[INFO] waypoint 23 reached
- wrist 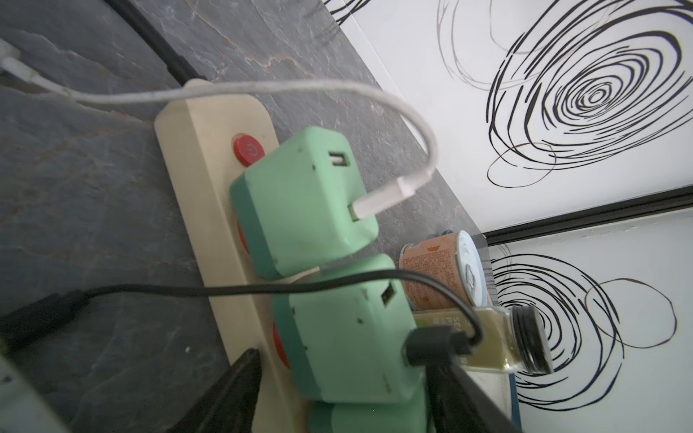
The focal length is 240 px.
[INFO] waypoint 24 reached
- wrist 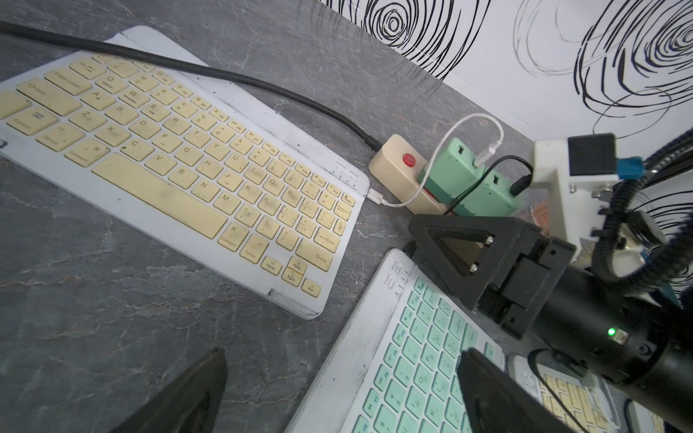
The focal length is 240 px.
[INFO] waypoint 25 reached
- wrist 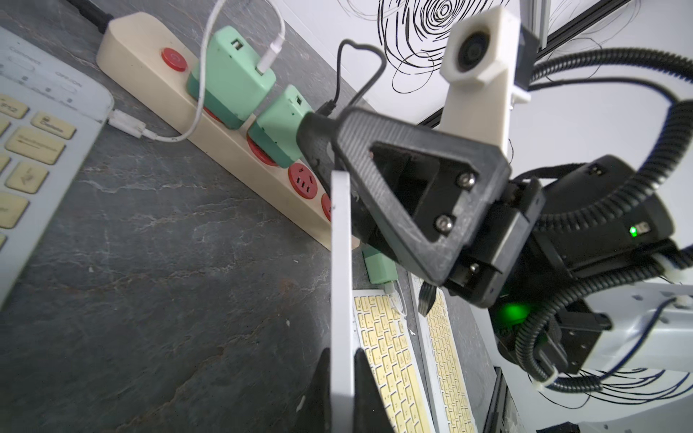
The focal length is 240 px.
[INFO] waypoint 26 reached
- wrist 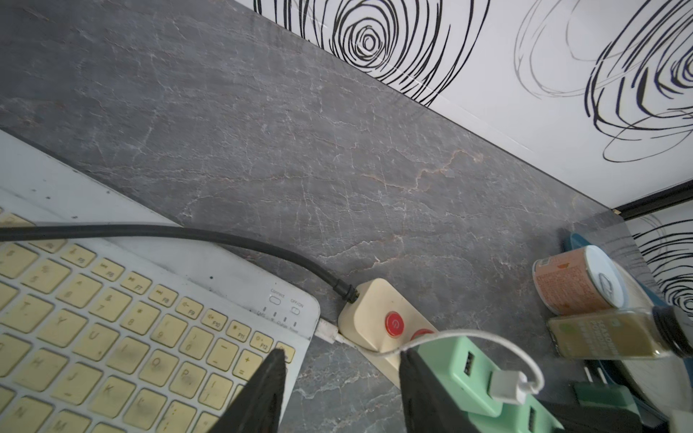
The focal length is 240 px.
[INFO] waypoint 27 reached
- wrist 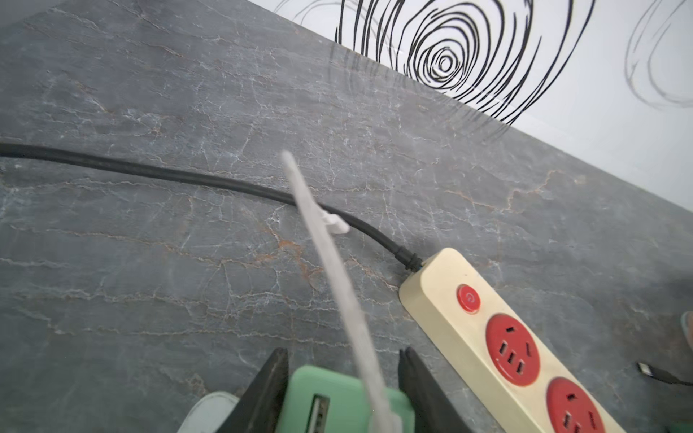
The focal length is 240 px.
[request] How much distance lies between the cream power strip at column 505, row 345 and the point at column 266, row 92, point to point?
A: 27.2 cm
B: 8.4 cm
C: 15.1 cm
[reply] A
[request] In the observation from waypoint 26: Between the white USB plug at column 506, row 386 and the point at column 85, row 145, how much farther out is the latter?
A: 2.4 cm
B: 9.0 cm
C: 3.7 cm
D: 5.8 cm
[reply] C
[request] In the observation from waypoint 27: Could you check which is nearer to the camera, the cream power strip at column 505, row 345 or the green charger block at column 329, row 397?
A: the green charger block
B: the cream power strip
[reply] A
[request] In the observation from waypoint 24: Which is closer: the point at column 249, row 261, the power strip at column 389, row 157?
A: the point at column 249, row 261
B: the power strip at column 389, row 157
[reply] A
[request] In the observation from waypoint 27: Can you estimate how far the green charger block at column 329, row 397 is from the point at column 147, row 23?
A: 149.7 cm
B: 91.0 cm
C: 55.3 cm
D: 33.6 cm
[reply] D
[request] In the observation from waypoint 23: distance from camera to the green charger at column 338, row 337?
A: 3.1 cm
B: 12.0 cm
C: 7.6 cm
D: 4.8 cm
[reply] C
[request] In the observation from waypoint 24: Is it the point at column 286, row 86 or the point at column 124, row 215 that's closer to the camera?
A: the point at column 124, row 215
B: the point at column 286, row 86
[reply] A
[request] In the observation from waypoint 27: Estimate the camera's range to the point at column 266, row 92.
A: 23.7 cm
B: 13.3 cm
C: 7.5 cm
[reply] A
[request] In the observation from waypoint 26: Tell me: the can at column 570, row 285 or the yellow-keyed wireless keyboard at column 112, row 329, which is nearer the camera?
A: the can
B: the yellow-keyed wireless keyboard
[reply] B
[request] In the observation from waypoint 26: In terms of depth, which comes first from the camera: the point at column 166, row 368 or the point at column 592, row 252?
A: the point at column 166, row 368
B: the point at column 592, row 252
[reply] A
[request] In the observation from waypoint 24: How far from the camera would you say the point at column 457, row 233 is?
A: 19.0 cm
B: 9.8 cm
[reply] A
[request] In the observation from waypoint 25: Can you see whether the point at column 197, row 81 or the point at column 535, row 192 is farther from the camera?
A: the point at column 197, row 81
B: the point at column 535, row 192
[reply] A
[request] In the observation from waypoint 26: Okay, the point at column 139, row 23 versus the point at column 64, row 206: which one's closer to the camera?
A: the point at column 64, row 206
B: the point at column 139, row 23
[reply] A
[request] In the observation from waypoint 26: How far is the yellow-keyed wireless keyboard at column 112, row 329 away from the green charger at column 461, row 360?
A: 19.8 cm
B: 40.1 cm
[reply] A
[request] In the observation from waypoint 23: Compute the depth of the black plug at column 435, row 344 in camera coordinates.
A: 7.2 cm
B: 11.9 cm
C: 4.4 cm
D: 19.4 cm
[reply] A
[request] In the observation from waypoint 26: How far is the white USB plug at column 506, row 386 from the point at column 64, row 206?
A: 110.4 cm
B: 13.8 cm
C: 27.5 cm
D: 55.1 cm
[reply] C
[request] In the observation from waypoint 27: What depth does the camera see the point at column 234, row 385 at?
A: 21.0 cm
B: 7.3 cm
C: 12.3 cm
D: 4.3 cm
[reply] C
